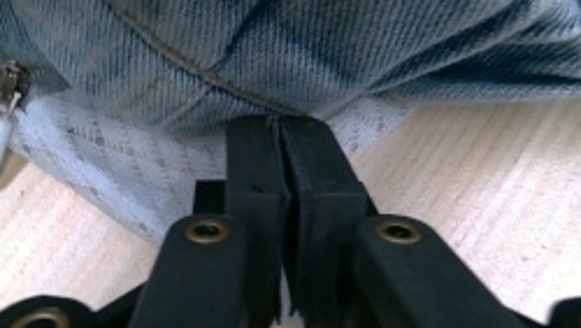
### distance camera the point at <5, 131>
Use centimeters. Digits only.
10.0

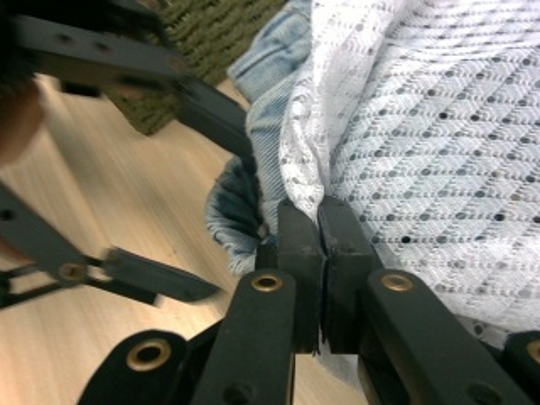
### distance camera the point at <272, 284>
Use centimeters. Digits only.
7.1

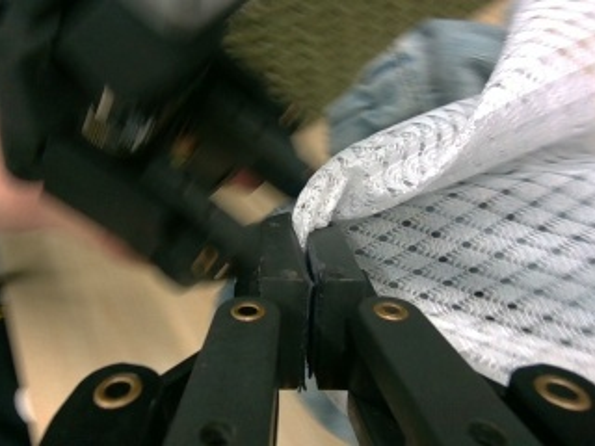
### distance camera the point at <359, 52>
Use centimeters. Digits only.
30.3

